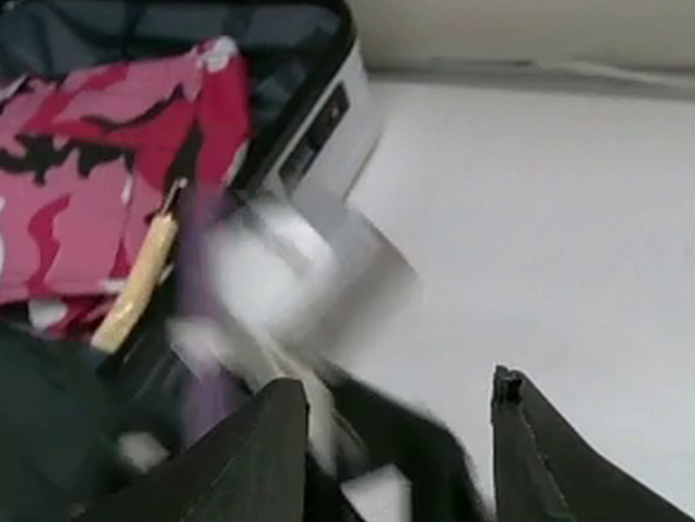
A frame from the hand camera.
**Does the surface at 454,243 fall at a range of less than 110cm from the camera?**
yes

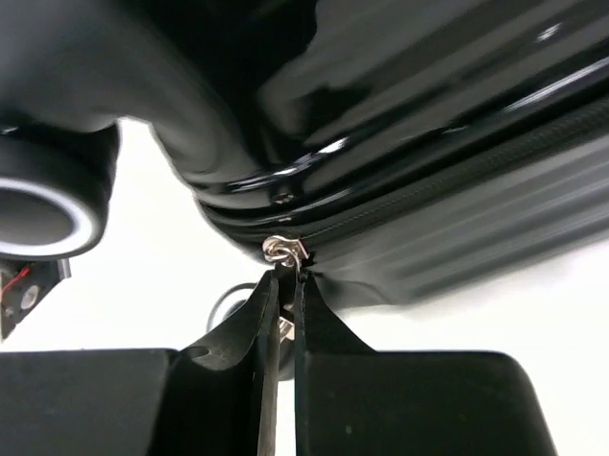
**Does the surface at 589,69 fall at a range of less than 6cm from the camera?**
no

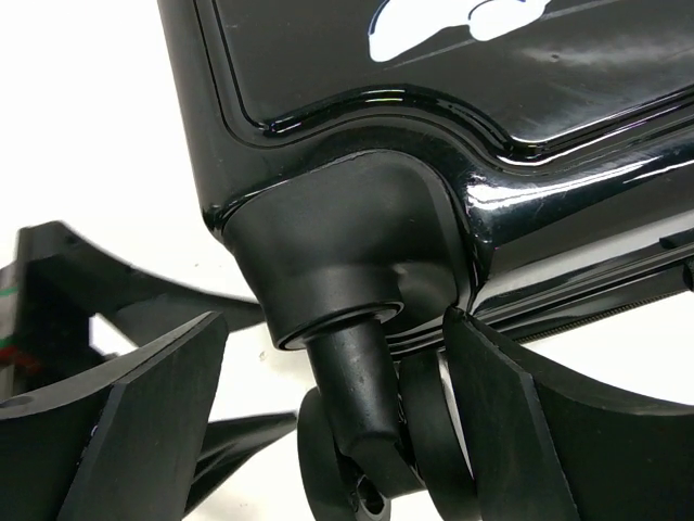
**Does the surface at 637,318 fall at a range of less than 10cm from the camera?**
no

